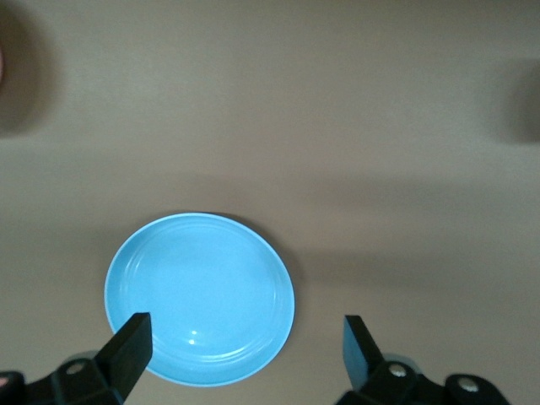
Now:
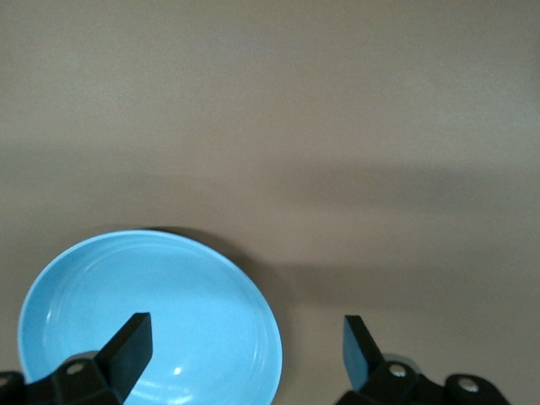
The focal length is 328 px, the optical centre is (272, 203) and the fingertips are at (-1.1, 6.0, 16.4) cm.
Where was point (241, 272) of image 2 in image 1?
[272, 248]
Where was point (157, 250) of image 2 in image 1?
[206, 229]
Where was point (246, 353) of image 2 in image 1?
[263, 317]
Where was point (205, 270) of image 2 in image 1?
[240, 250]
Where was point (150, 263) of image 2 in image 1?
[202, 239]
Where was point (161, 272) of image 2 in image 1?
[209, 246]
